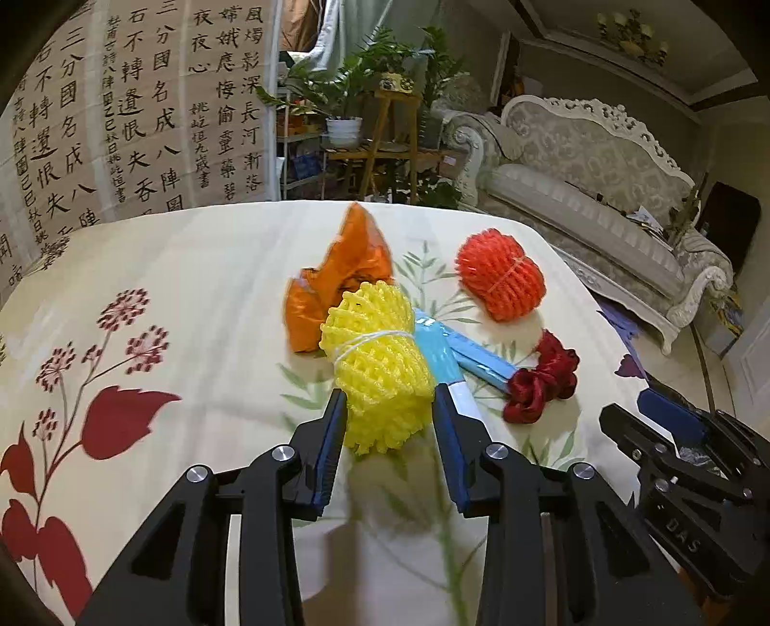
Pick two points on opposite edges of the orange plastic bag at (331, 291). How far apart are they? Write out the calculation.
Physical span ≈ 9.0 cm
Endpoints: (288, 347), (379, 230)
Span in the image = sqrt((379 - 288)^2 + (347 - 230)^2) = 148 px
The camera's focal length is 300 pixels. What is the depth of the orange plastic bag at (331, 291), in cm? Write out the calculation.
Distance = focal length * physical span / span in the image = 300 * 9.0 / 148 = 18.2 cm
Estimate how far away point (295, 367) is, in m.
0.165
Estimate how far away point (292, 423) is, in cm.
14.0
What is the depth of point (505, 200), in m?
1.425
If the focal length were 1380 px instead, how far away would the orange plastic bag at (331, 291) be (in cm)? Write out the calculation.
Distance = focal length * physical span / span in the image = 1380 * 9.0 / 148 = 83.9 cm
